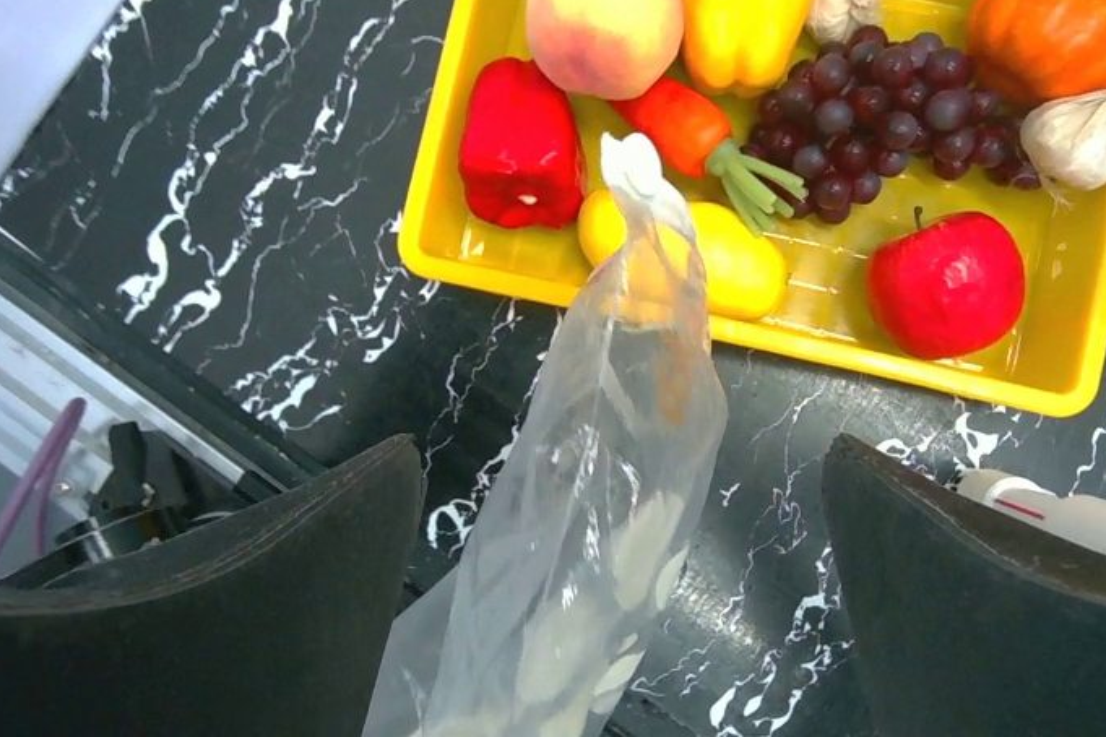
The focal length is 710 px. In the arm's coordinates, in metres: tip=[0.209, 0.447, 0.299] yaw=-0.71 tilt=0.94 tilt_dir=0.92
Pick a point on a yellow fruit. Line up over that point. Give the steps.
Yellow fruit: pixel (743, 268)
Spot straight below the gripper: (661, 413)
Offset right in the picture ≈ 0.046 m
Offset up in the picture ≈ 0.078 m
Picture right, in the arm's axes = (cos(yaw), sin(yaw)) = (cos(-0.71), sin(-0.71)) = (0.758, -0.652)
Picture up, in the arm's axes = (-sin(yaw), cos(yaw)) = (0.652, 0.758)
Move = offset right · picture right + offset up · picture up = 0.046 · (0.758, -0.652) + 0.078 · (0.652, 0.758) = (0.086, 0.029) m
Target = tip + move = (0.209, 0.447) + (0.086, 0.029) = (0.295, 0.476) m
Distance to move = √(0.086² + 0.029²) = 0.091 m
Lined up to begin with (within 0.02 m)? 0.091 ≥ 0.02, so no
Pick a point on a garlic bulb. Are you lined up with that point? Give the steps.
Garlic bulb: pixel (1075, 138)
Spot straight below the gripper: (661, 413)
Offset right in the picture ≈ 0.208 m
Offset up in the picture ≈ 0.134 m
Picture right, in the arm's axes = (cos(yaw), sin(yaw)) = (cos(-0.71), sin(-0.71)) = (0.758, -0.652)
Picture up, in the arm's axes = (-sin(yaw), cos(yaw)) = (0.652, 0.758)
Move = offset right · picture right + offset up · picture up = 0.208 · (0.758, -0.652) + 0.134 · (0.652, 0.758) = (0.245, -0.034) m
Target = tip + move = (0.209, 0.447) + (0.245, -0.034) = (0.454, 0.413) m
Distance to move = √(0.245² + (-0.034)²) = 0.247 m
Lined up (within 0.02 m)? 0.247 ≥ 0.02, so no
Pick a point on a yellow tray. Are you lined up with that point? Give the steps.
Yellow tray: pixel (1058, 348)
Spot straight below the gripper: (661, 413)
Offset right in the picture ≈ 0.214 m
Offset up in the picture ≈ 0.033 m
Picture right, in the arm's axes = (cos(yaw), sin(yaw)) = (cos(-0.71), sin(-0.71)) = (0.758, -0.652)
Picture up, in the arm's axes = (-sin(yaw), cos(yaw)) = (0.652, 0.758)
Move = offset right · picture right + offset up · picture up = 0.214 · (0.758, -0.652) + 0.033 · (0.652, 0.758) = (0.184, -0.115) m
Target = tip + move = (0.209, 0.447) + (0.184, -0.115) = (0.393, 0.332) m
Distance to move = √(0.184² + (-0.115)²) = 0.217 m
Lined up (within 0.02 m)? 0.217 ≥ 0.02, so no
